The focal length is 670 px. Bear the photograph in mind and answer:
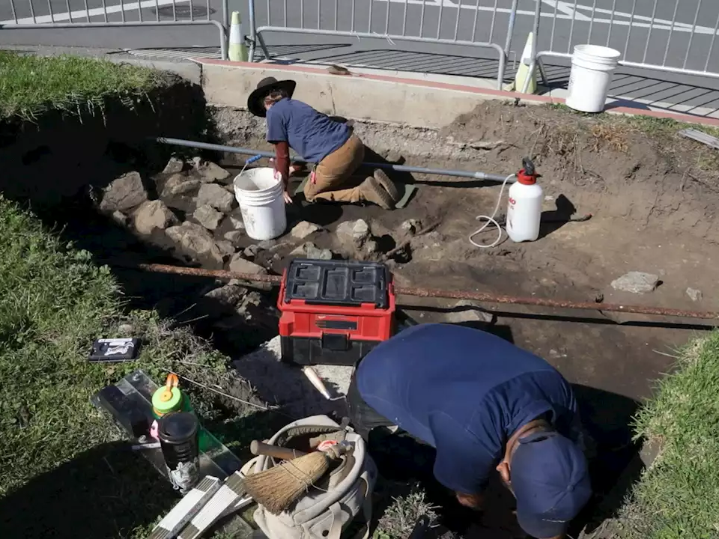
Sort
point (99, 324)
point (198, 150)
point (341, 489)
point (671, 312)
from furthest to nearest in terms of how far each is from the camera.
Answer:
point (198, 150) > point (671, 312) > point (99, 324) > point (341, 489)

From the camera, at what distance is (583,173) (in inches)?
249

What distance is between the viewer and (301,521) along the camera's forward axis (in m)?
2.64

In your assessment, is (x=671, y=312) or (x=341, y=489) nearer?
(x=341, y=489)

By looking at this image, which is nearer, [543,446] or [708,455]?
[543,446]

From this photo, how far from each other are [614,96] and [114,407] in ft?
20.1

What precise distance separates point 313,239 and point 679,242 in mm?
3232

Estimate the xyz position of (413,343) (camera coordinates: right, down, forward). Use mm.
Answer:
(278, 380, 3432)

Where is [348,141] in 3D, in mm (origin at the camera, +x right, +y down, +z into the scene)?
(-104, -1228, 6457)

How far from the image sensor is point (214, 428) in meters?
3.41

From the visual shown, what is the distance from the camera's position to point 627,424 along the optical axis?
4.30 meters

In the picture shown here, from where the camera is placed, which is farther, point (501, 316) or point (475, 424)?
point (501, 316)

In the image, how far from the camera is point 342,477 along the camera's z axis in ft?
9.12

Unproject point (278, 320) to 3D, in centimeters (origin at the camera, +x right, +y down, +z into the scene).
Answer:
(-61, 38, 503)

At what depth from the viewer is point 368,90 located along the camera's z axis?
695cm

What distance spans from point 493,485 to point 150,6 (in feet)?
28.2

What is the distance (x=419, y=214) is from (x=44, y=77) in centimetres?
379

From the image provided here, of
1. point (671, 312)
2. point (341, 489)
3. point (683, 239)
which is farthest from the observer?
point (683, 239)

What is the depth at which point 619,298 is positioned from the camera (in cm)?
534

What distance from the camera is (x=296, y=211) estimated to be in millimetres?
6597

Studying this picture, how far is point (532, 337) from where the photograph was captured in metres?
4.98

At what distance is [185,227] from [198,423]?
332cm

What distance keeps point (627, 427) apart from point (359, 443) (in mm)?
2226
